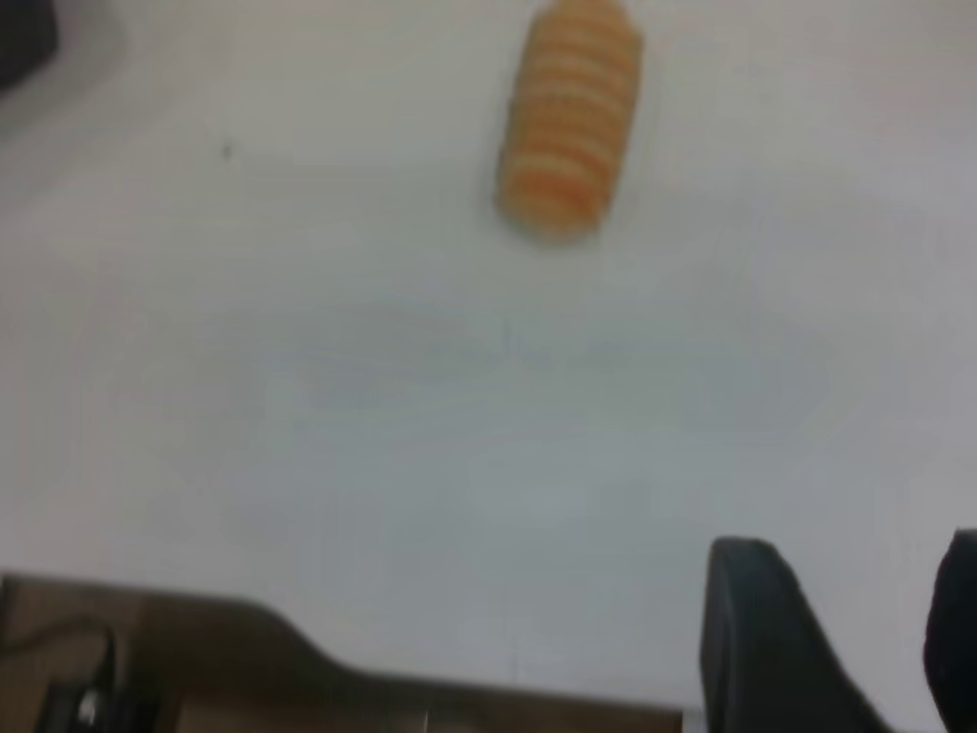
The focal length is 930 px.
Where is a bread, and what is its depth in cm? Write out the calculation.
Pixel: (577, 83)
Endpoints: (512, 104), (629, 129)
Size in pixels = √((629 − 512)² + (129 − 104)²) = 120 px
Physical size ≈ 6.1 cm
Distance = focal length × physical size / size in pixels = 930 × 6.1 / 120 = 47.3 cm
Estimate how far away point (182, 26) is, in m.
0.554
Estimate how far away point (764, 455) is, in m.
0.430
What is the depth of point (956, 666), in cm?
12.0
